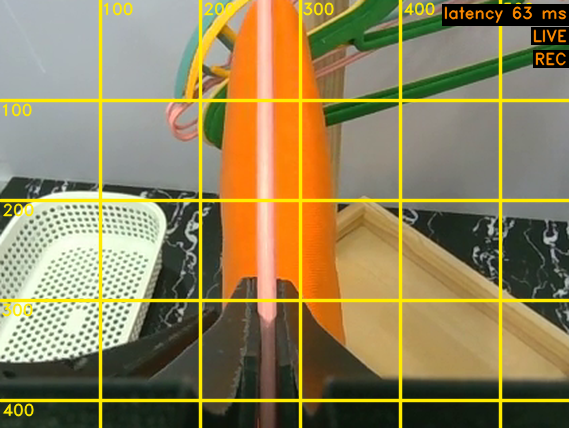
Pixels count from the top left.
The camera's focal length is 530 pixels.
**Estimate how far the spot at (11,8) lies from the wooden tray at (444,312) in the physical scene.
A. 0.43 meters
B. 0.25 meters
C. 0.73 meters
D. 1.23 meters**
C.

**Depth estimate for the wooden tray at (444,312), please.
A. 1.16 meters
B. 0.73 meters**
B.

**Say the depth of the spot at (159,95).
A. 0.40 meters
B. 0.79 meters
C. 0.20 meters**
B.

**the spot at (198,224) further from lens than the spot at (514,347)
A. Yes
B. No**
A.

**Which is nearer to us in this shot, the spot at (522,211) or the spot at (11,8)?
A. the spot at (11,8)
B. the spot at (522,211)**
A.

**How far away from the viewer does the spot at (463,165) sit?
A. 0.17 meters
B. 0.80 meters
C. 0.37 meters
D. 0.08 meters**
B.

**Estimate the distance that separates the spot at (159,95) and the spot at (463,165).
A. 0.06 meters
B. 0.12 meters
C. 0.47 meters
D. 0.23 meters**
C.

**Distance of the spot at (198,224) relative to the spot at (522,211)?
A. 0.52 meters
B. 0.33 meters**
A.

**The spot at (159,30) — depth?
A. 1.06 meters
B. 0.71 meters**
B.

